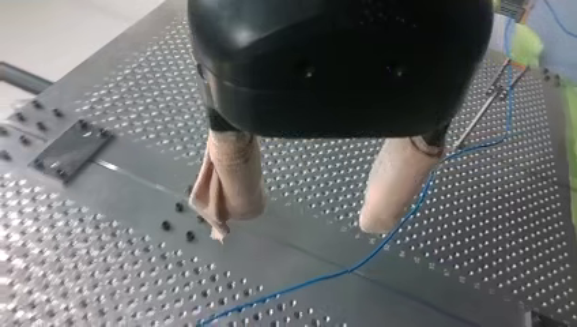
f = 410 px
What is the distance between the camera and pixel (162, 19)? (in millimetres) 749
Find the distance between pixel (159, 165) and the camera. (in millimetres) 537
How far off is pixel (532, 232) from whoever took this picture? (in millimetres) 608
How far from the camera would you say pixel (7, 262) is? (in millimetres) 416
Find the distance between pixel (7, 262) and pixel (380, 289). (in millimetres) 400
Estimate the distance from the camera to pixel (380, 289). (in millimetres) 490
